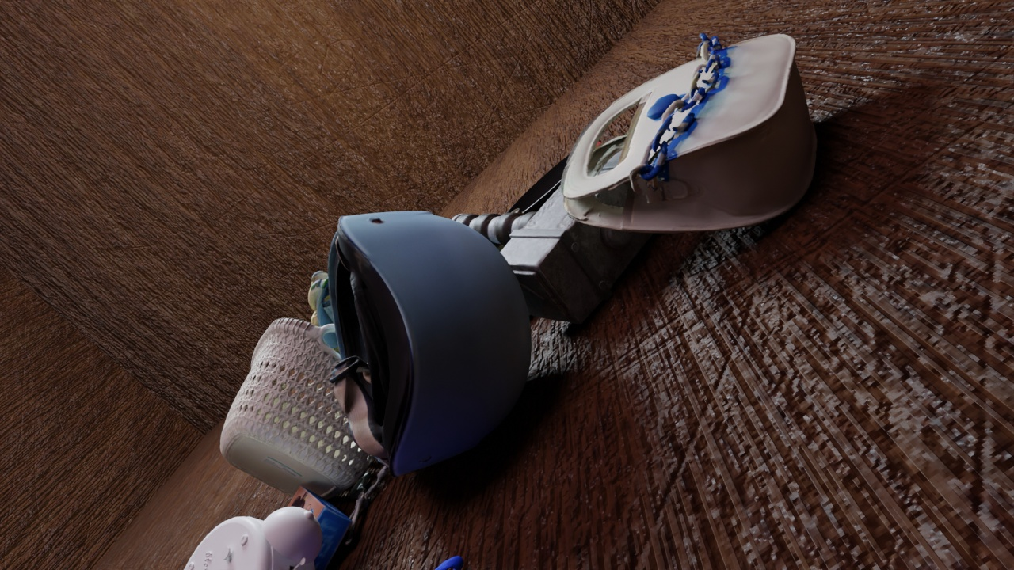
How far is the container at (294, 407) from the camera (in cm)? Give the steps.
Endpoints: (290, 318), (290, 494)
True span ≈ 20.0 cm
Apparent span = 494 - 318 = 176 px
Focal length ≈ 730 px
Distance = focal length * true span / apparent span = 730 * 20.0 / 176 = 83.0 cm
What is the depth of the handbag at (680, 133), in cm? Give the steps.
Endpoints: (567, 159), (816, 158)
True span ≈ 19.8 cm
Apparent span = sqrt((816 - 567)^2 + (159 - 158)^2) = 249 px
Distance = focal length * true span / apparent span = 730 * 19.8 / 249 = 58.0 cm
